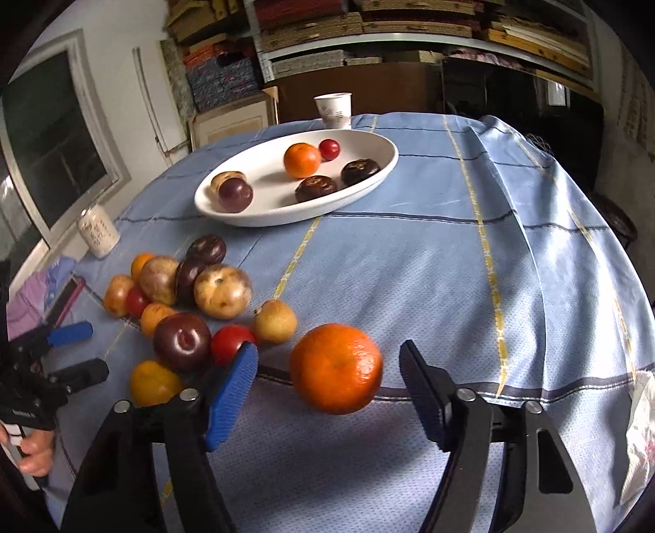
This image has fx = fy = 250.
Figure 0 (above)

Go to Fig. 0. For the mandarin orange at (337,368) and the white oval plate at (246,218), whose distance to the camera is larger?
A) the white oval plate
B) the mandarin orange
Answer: A)
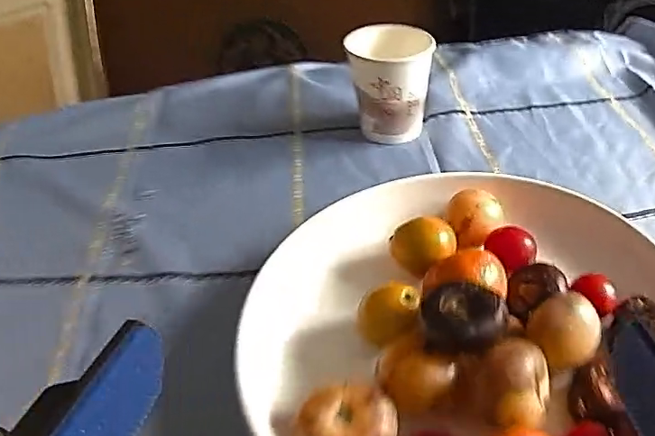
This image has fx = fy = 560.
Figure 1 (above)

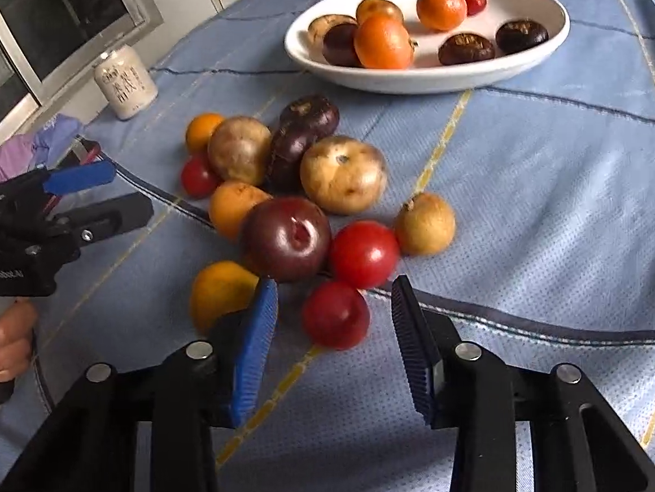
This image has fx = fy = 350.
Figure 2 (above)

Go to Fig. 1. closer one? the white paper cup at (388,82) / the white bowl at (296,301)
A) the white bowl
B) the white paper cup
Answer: A)
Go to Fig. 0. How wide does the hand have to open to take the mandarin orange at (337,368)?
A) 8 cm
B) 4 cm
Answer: B)
